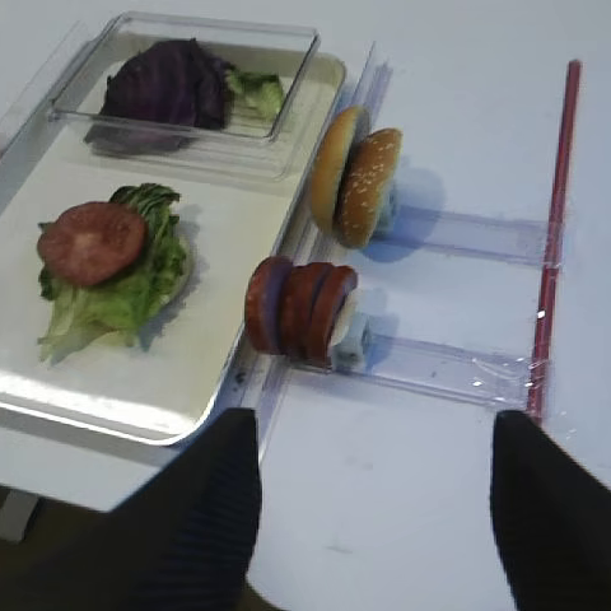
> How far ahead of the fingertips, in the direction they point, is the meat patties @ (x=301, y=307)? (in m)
0.237m from the fingertips.
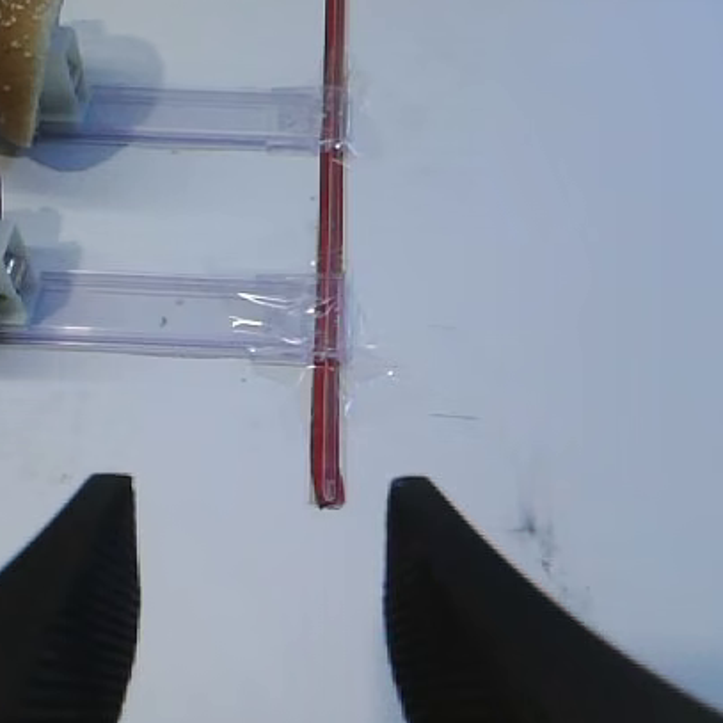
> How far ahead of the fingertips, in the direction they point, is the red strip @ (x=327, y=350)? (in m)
0.207m from the fingertips.
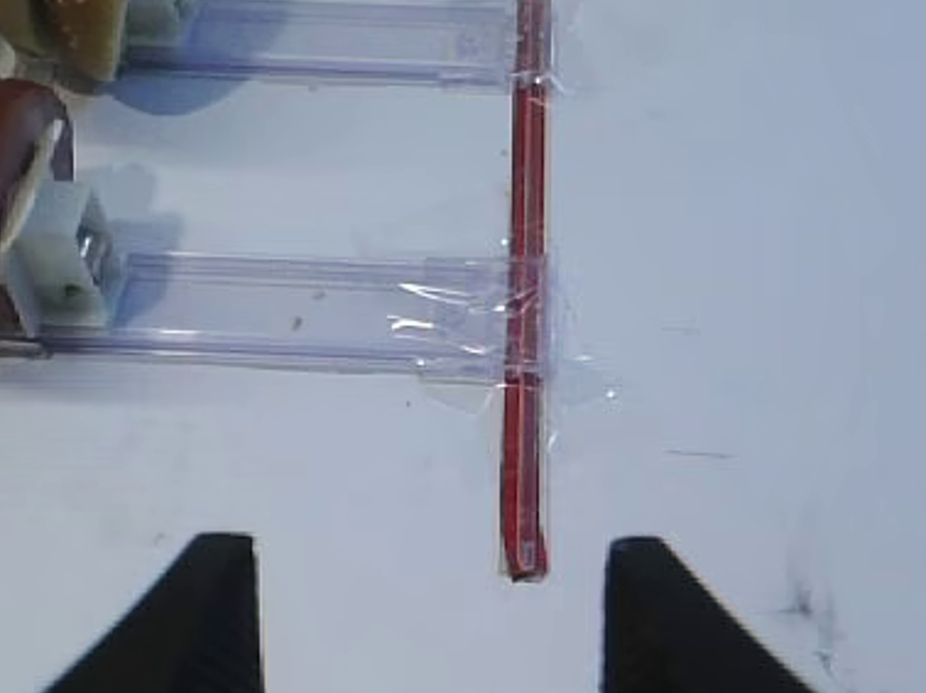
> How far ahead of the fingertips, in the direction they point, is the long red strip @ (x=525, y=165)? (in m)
0.268m from the fingertips.
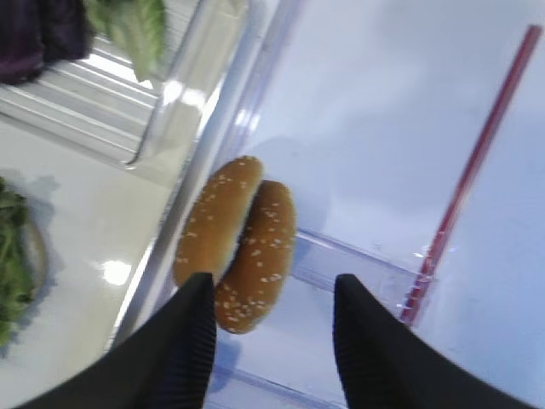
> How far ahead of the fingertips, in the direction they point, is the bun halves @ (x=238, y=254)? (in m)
0.096m from the fingertips.
